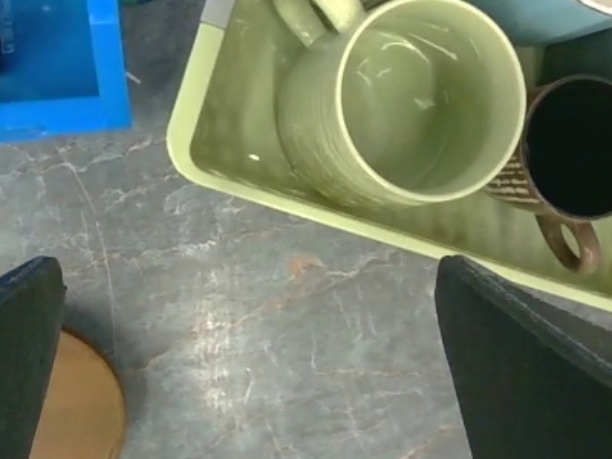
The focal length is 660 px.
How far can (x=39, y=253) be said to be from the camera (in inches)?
13.32

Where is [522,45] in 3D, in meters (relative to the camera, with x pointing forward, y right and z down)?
(0.349, 0.113, -0.097)

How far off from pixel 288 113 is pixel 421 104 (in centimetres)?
8.6

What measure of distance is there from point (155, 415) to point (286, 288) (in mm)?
100

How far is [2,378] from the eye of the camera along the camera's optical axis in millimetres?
110

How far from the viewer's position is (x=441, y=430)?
40.5 cm

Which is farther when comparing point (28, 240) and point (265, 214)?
point (265, 214)

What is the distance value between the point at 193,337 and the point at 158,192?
0.269 feet

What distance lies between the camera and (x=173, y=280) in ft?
1.172

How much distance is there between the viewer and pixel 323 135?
0.952 ft

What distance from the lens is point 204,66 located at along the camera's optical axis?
0.269 meters

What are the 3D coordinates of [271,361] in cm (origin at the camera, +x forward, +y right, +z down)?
(37.5, -2.0, 7.4)

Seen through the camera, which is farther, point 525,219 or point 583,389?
point 525,219

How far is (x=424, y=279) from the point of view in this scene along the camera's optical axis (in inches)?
15.50

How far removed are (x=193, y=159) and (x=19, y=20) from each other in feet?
0.434

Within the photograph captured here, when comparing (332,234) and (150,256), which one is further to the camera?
(332,234)

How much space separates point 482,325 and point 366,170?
16.3 centimetres

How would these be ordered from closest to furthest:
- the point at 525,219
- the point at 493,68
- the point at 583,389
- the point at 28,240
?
the point at 583,389, the point at 493,68, the point at 28,240, the point at 525,219

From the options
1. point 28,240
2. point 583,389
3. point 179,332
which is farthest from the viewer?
point 179,332

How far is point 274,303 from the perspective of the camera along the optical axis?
14.67 inches

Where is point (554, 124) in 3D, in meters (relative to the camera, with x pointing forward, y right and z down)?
(0.337, 0.123, -0.053)

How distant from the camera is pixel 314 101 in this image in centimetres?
29.0

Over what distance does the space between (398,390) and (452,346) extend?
264 mm
